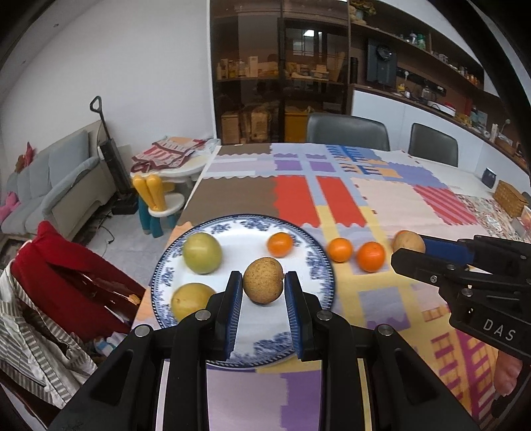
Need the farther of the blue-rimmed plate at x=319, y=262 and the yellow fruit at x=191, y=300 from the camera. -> Probably the blue-rimmed plate.
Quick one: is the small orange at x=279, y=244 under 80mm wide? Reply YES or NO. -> YES
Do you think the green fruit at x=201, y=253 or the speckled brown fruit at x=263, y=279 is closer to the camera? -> The speckled brown fruit is closer.
